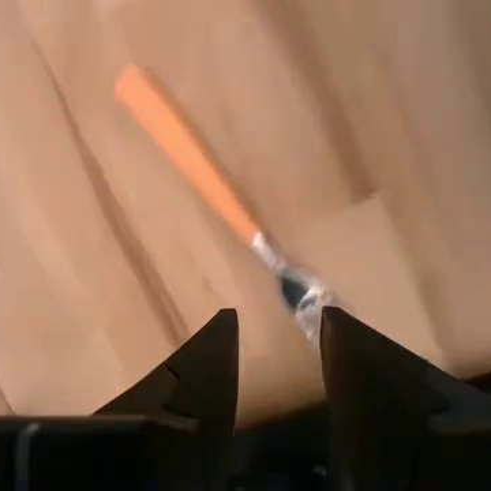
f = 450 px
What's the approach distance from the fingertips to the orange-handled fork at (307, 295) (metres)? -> 0.129
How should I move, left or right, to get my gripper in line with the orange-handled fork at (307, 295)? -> right
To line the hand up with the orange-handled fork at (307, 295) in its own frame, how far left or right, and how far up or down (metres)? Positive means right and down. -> [0.026, 0.057]
